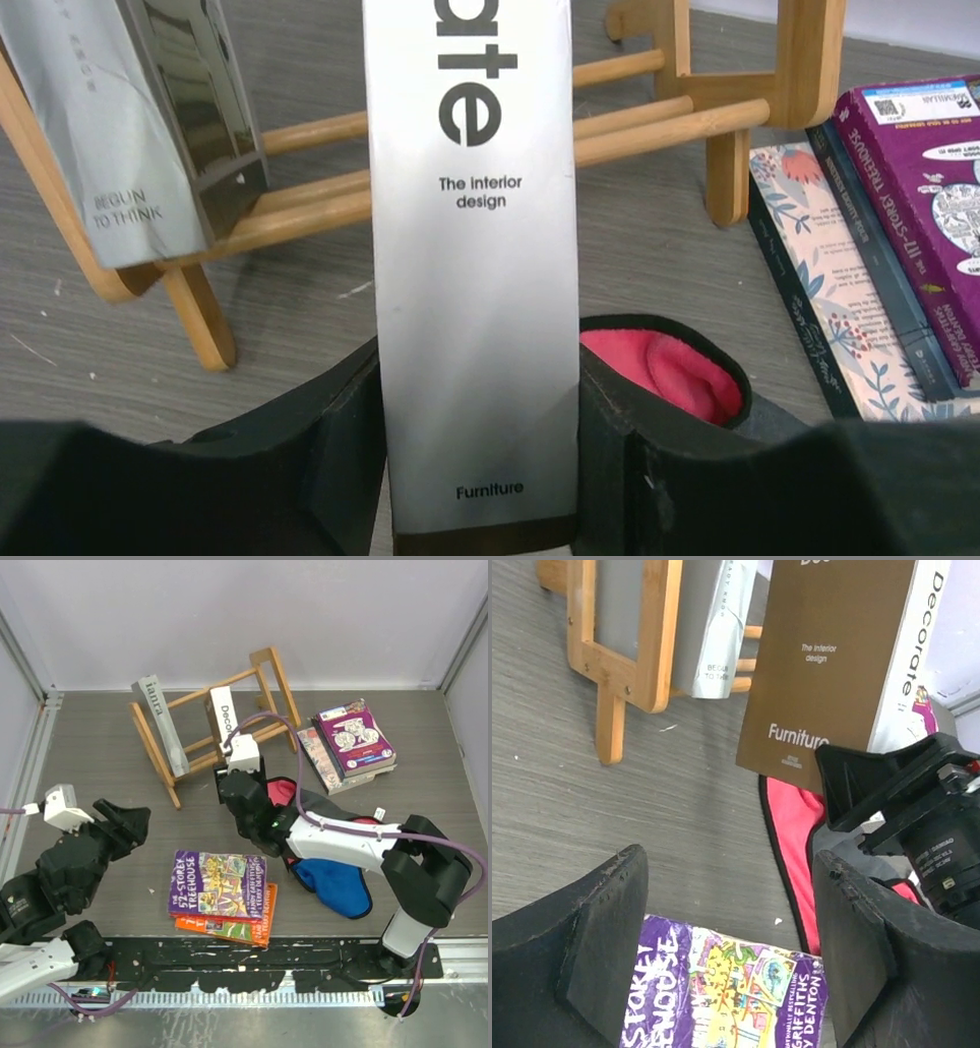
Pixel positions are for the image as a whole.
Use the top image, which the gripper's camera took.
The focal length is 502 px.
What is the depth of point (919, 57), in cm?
43.1
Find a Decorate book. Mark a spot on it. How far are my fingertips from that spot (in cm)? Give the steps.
Where the fingertips would meet: at (473, 345), depth ≈ 14.9 cm
Decorate book: at (480, 291), depth ≈ 10.4 cm
Forward = object depth - fingertip depth = 10.4 - 14.9 = -4.5 cm
Right of the fingertips ≈ 0.2 cm
Down from the fingertips ≈ -1.7 cm
Distance = sqrt(forward^2 + right^2 + down^2) = sqrt((-4.5)^2 + 0.2^2 + (-1.7)^2) = 4.8 cm
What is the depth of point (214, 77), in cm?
24.4
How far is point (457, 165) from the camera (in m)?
0.100
